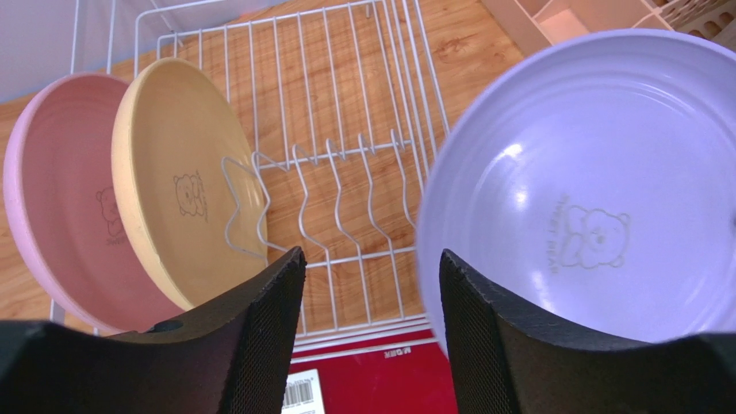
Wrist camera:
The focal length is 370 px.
- In this picture, how far from the camera is the surface at (508, 198)?
- approx. 0.194 m
- Estimate how far from the lens the tan-yellow plate at (181, 181) is.
- approx. 0.281 m
- How much greater is the camera distance to the surface at (30, 78) than to the surface at (489, 344)?
- approx. 0.353 m
- Give the 3D distance separating the tan-yellow plate at (181, 181) and the surface at (459, 22).
- approx. 0.370 m
- If you measured from the camera, would the pink plate at (61, 198) or the surface at (8, 204) be closer?
- the surface at (8, 204)
- What's the distance from my viewpoint to the surface at (388, 65)?
- approx. 0.440 m
